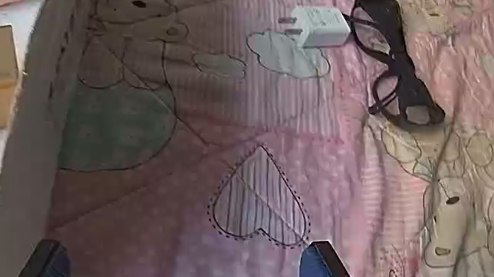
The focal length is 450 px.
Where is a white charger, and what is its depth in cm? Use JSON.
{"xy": [313, 24], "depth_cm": 34.7}
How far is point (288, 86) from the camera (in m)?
0.33
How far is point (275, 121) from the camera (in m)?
0.31
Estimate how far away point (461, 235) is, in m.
0.28
